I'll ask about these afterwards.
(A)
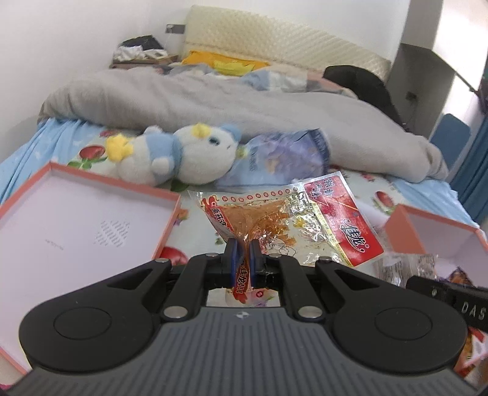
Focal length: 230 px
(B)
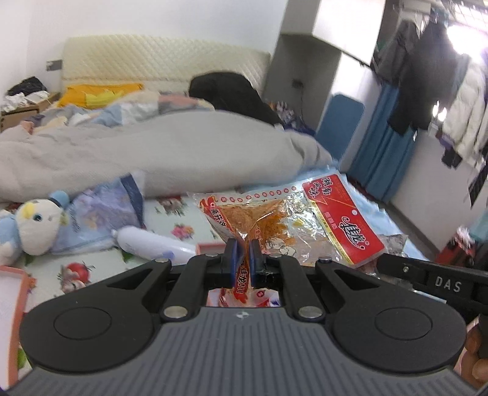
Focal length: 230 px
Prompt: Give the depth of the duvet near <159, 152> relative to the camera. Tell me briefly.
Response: 0.686 m or so.

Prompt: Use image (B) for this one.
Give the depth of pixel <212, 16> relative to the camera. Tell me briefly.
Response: About 1.522 m.

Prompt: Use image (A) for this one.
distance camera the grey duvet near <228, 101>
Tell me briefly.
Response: Around 0.672 m.

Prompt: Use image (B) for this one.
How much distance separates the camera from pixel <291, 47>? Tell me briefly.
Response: Somewhere near 1.825 m.

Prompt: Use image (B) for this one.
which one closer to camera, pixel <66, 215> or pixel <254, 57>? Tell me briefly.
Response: Pixel <66, 215>.

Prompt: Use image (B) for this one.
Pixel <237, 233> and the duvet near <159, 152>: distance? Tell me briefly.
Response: Looks like 0.605 m.

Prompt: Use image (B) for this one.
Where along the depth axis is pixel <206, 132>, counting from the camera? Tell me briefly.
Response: Approximately 0.832 m.

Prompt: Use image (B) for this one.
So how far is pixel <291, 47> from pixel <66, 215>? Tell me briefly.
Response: My estimate is 2.191 m.

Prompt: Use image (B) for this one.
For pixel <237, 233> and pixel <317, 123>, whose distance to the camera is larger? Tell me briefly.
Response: The farther one is pixel <317, 123>.

